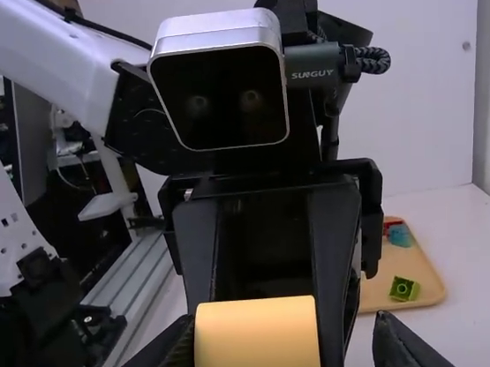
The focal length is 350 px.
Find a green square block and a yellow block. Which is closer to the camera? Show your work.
Green square block: pixel (404, 289), depth: about 50.5 cm
Yellow block: pixel (256, 346), depth: about 8.5 cm
Depths: 8.5 < 50.5
Closer to the camera: yellow block
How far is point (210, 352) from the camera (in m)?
0.09
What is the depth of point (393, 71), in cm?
72.4
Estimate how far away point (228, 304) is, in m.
0.09
